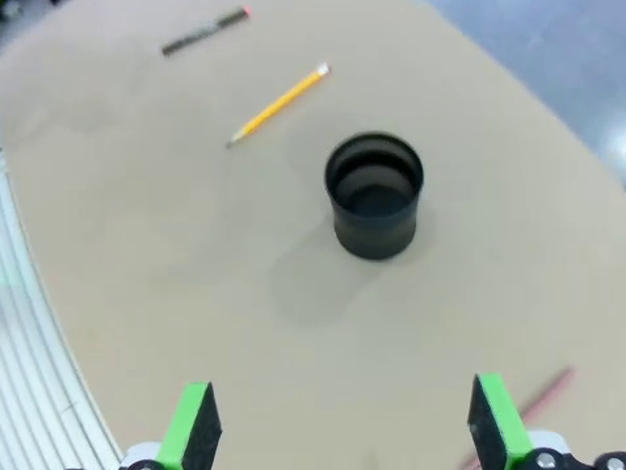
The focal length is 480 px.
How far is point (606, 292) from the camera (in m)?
0.43
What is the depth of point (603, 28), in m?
1.71
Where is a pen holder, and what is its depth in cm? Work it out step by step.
Position in the image: (372, 171)
Opposite edges: (374, 133), (374, 259)
Size in pixels = 259 - 133 = 126 px
Physical size ≈ 11.9 cm
Depth = focal length · physical size / size in pixels = 480 · 11.9 / 126 = 45.3 cm
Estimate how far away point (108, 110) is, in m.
0.56
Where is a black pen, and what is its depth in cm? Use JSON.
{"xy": [240, 13], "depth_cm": 59.0}
